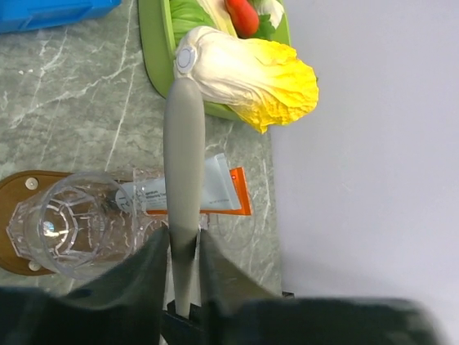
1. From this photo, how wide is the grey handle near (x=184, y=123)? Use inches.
It measures about 0.5 in.
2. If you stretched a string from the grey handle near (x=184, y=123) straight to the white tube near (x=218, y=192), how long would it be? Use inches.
Just about 6.5 in.
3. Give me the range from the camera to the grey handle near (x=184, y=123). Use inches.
Maybe 4.3 in.
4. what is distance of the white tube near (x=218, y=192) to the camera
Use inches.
10.7 in.
